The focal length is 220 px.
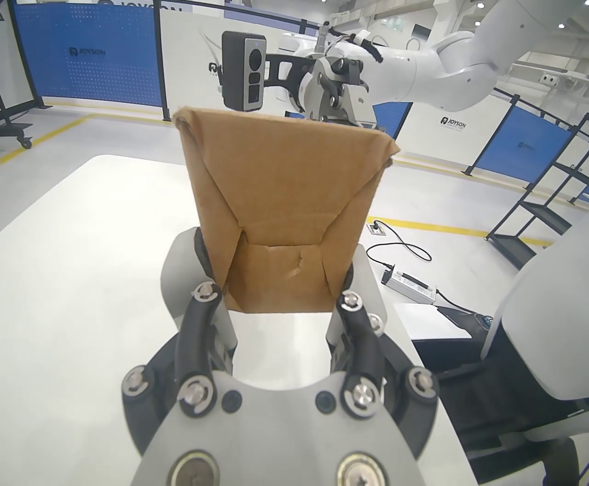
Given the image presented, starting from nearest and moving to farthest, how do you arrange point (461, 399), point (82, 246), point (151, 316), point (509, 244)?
point (151, 316) < point (82, 246) < point (461, 399) < point (509, 244)

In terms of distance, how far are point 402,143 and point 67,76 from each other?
4.171 meters

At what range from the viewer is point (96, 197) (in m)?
0.383

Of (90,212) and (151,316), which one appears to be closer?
(151,316)

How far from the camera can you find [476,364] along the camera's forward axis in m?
0.552

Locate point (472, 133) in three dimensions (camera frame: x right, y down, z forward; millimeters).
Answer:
(2620, -1562, 2845)

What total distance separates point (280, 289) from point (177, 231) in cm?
31.1

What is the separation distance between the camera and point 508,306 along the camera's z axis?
325 mm

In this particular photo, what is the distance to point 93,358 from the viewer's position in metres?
0.205

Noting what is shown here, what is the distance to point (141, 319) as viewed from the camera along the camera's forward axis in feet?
0.804

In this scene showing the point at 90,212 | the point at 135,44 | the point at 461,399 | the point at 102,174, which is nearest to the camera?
the point at 90,212

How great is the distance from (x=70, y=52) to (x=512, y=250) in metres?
4.665

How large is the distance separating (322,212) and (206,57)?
3033mm

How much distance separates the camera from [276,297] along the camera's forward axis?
0.363 feet

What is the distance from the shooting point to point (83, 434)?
16.0cm

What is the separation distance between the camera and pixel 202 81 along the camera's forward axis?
2377mm

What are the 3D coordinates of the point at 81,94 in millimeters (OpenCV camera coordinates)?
(-2319, -1776, 2339)

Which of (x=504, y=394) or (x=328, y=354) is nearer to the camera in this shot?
(x=328, y=354)

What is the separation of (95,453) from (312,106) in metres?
0.378

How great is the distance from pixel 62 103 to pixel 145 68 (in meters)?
1.170

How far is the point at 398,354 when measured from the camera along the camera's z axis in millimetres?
79

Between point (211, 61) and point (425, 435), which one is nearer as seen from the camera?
point (425, 435)

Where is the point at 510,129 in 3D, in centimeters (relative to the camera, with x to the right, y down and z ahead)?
(316.4, -162.6, 277.0)
